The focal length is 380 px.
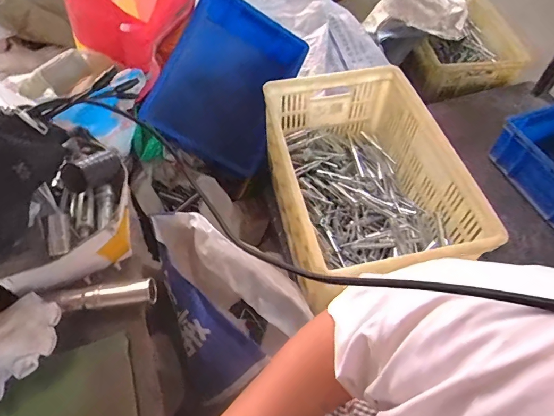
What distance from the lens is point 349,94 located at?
2.833ft

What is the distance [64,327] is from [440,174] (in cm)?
65.3

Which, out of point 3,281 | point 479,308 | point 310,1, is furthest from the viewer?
point 310,1

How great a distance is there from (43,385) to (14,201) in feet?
0.616

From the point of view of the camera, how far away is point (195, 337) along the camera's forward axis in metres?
0.628

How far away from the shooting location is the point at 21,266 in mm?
383

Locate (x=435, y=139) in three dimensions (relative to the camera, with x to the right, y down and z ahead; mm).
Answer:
(306, -133, 734)

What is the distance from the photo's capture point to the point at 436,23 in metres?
1.323

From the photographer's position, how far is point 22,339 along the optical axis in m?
0.355

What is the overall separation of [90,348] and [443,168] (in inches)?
24.97

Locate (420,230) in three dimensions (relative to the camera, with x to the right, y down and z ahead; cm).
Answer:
(30.4, 4.8, 80.8)

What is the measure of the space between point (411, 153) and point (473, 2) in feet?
3.101

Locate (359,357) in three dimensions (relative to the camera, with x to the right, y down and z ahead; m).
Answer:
(0.070, 0.126, 0.322)

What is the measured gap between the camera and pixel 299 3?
1.162m

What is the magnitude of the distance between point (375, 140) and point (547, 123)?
17.03 inches

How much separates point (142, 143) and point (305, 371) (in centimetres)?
65.8

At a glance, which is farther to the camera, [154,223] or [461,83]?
[461,83]

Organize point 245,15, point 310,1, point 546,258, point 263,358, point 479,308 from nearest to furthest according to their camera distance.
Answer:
point 479,308, point 263,358, point 546,258, point 245,15, point 310,1

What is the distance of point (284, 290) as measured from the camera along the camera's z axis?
645 millimetres

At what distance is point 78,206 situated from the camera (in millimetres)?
432

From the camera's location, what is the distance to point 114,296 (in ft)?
1.329

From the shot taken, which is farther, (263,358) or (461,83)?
(461,83)

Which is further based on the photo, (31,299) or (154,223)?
(154,223)
